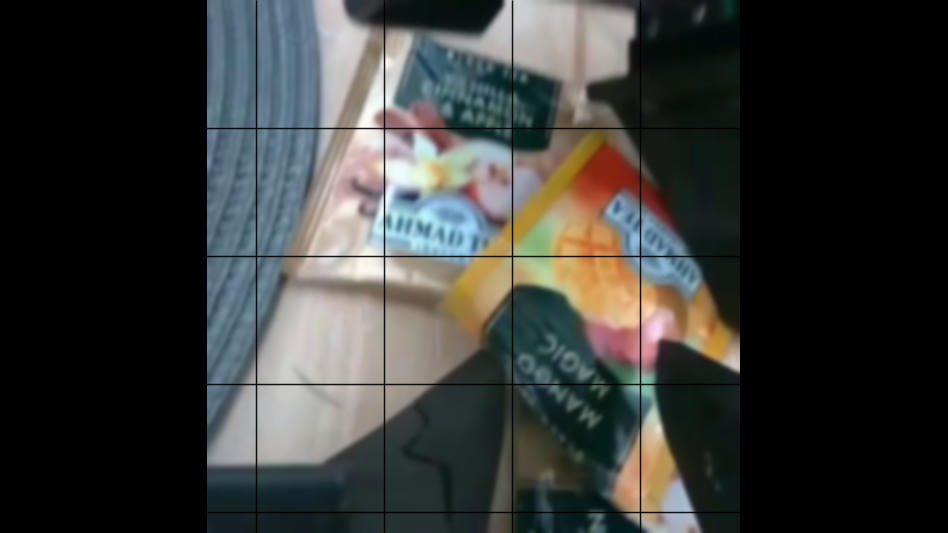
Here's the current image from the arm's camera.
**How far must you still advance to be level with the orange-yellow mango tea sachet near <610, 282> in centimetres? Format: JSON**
{"estimate_cm": 0.8}

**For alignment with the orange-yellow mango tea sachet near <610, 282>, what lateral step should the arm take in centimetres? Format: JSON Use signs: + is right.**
{"right_cm": 0.8}

